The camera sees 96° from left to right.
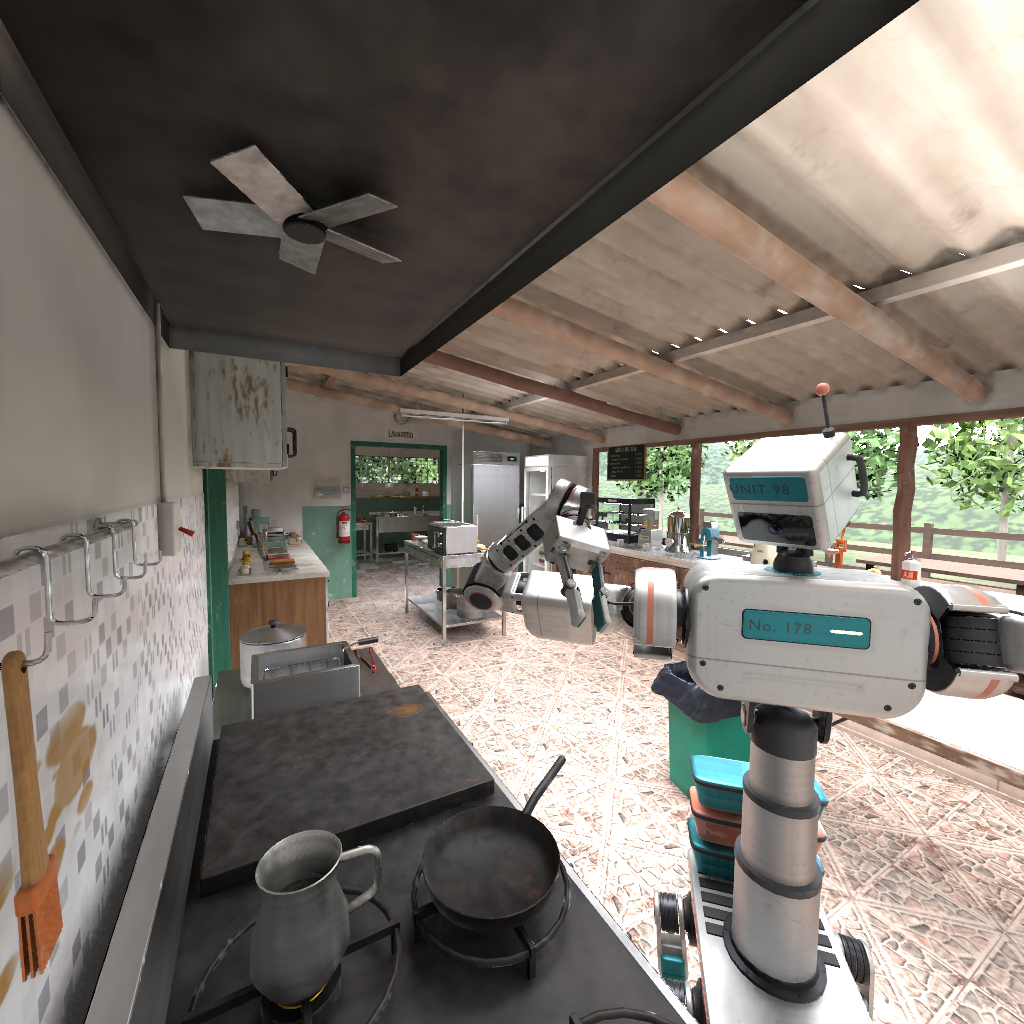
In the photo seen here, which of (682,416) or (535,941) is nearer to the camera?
(535,941)

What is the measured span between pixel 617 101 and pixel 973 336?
3.117 m

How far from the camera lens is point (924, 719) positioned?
60.07 inches

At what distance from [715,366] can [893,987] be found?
3206 millimetres

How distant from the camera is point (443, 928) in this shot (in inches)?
28.65

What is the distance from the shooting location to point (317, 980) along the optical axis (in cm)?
57.9

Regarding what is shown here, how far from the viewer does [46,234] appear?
0.510m

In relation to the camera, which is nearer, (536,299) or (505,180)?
(505,180)

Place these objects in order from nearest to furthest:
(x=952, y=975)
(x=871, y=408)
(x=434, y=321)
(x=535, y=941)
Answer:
(x=535, y=941) → (x=434, y=321) → (x=952, y=975) → (x=871, y=408)

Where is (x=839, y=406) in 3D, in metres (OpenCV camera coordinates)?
(2.503, -0.806, 3.487)

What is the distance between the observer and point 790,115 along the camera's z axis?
134.9 centimetres

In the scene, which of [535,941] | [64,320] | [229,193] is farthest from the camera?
[535,941]

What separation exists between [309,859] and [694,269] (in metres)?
2.543

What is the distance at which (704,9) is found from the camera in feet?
1.278

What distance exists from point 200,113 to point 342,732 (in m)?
1.265

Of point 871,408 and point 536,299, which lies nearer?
point 536,299

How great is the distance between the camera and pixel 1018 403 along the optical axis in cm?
267.0

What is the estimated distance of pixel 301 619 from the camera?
3451mm

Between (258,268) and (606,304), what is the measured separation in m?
2.157

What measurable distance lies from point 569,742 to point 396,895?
2200 mm

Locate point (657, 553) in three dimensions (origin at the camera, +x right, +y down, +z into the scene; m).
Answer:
(1.390, 0.396, 4.359)

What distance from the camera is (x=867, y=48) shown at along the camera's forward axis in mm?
1155

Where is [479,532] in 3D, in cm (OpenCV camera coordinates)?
(-44.0, 27.8, 618.2)
